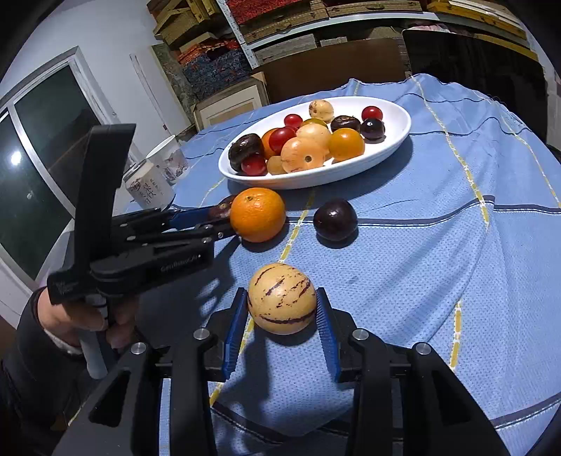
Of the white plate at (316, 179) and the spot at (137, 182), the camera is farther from the spot at (137, 182).
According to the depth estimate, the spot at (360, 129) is 9 inches from the camera.
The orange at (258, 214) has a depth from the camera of 6 inches.
